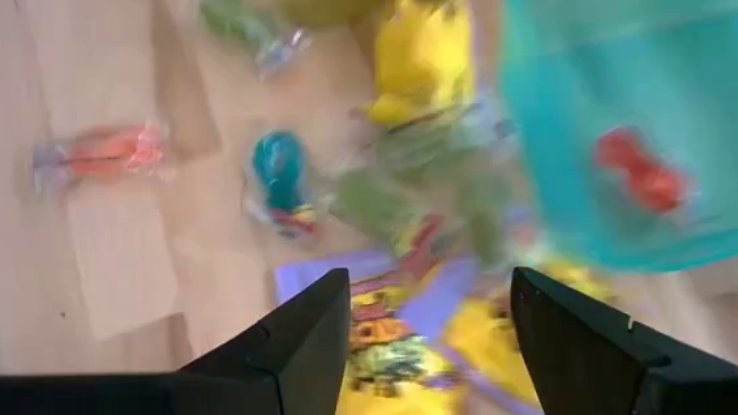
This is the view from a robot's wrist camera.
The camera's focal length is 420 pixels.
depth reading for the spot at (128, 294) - 0.207 m.
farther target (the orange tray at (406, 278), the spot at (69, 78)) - No orange tray visible.
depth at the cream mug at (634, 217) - No cream mug in view.
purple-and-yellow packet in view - True.
